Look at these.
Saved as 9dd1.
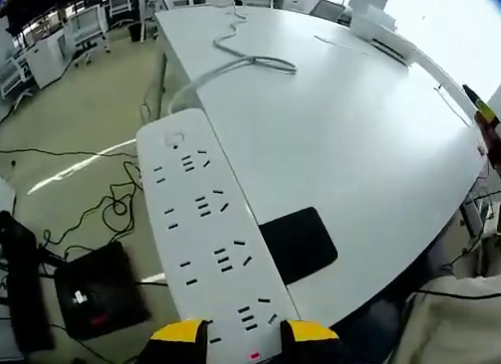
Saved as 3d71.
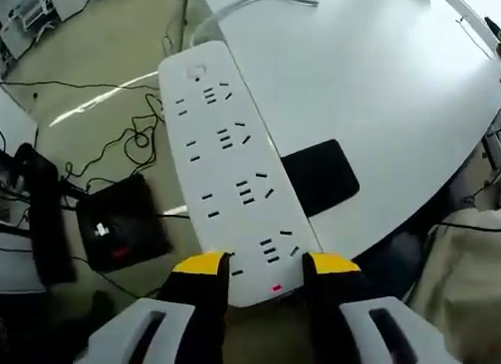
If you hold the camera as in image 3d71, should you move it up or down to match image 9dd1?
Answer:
up
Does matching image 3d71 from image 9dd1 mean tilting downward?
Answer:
yes
